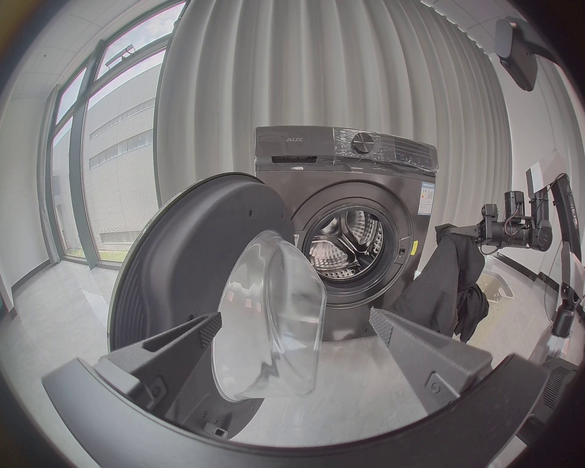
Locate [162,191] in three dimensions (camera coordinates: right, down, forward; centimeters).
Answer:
(-74.4, -24.6, 74.0)

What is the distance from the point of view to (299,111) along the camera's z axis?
70.8cm

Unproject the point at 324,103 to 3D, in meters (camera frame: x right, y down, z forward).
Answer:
(0.185, -0.732, 0.725)

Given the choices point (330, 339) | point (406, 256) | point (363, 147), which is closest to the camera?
point (363, 147)

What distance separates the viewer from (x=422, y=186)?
0.410m

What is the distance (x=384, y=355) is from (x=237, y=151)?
47.21 inches

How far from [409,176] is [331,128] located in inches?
10.85

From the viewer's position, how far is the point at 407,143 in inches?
14.69

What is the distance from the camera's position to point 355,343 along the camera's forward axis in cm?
61.6

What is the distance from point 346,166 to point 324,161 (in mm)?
62

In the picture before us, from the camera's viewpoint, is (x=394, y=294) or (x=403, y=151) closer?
(x=403, y=151)

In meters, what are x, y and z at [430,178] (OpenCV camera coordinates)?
(0.458, -0.182, 0.401)

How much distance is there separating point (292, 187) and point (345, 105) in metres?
0.689

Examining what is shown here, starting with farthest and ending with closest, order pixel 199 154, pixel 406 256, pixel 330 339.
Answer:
pixel 199 154, pixel 330 339, pixel 406 256

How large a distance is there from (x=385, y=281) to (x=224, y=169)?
91.4 cm

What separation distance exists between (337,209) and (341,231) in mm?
348

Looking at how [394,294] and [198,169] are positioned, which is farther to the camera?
[198,169]

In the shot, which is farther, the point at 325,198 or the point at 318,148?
the point at 325,198

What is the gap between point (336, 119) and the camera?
0.746 meters

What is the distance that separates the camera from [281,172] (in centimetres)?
41.0

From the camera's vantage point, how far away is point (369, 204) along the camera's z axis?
442mm

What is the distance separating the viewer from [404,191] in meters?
0.418

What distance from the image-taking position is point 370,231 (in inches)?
30.55
